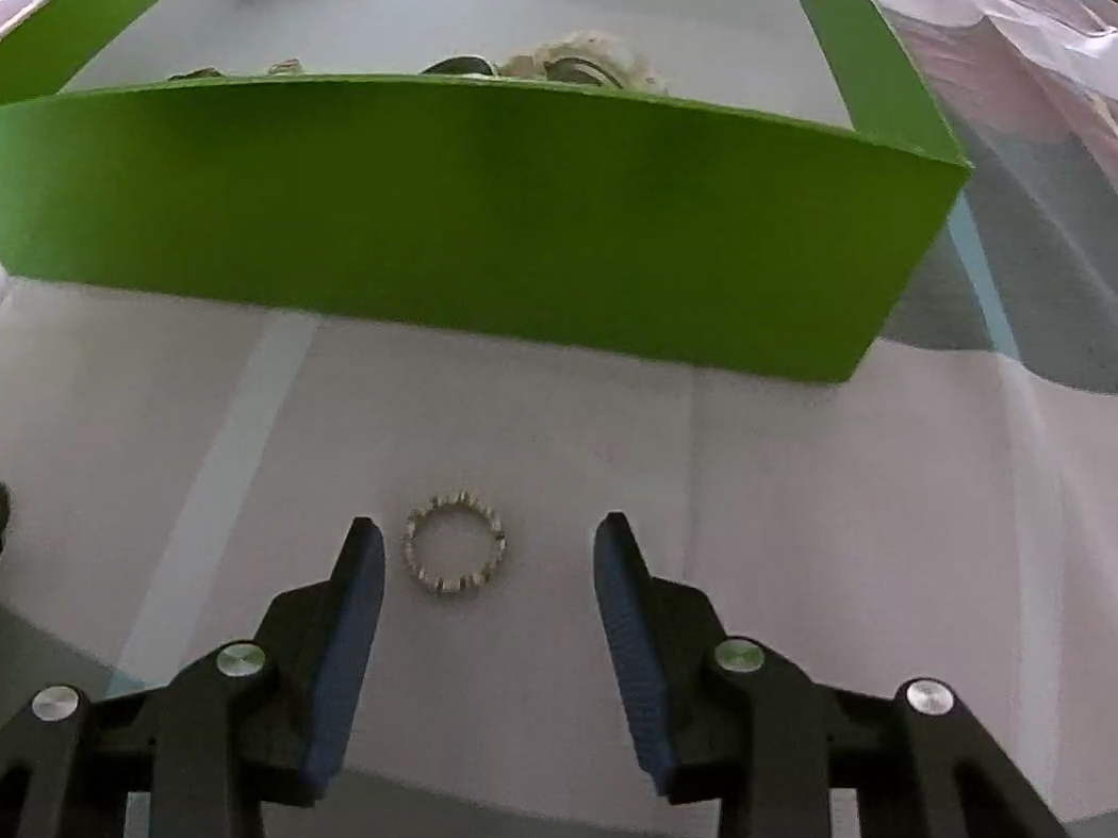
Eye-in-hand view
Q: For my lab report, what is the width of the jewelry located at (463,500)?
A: 2.2 centimetres or so.
